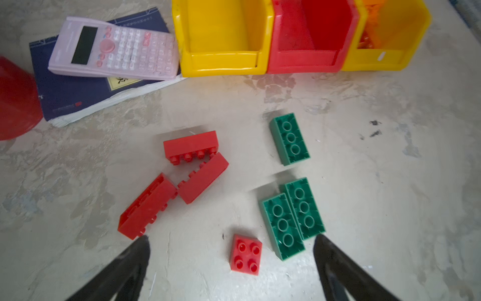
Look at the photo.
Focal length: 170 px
To set a cup down as far from the book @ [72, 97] as possible, which side of the image should it go on, left or right?
A) left B) right
=> B
With the gripper at the image centre, which of its sides is more likely to bump the book, right or left?
A) left B) right
=> A
If the image centre were the origin and the x-axis pointed left, would the red bin @ [314, 25]'s x value be negative or positive?
A) negative B) positive
=> A
